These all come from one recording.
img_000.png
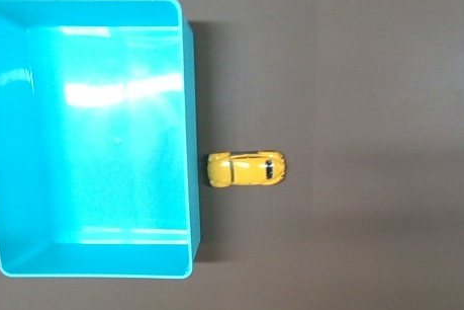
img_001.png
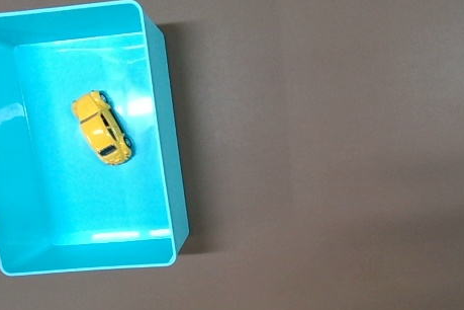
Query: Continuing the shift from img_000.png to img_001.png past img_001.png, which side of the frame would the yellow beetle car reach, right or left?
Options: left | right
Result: left
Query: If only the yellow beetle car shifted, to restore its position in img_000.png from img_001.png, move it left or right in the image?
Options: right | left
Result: right
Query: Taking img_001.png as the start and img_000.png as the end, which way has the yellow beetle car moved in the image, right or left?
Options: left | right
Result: right
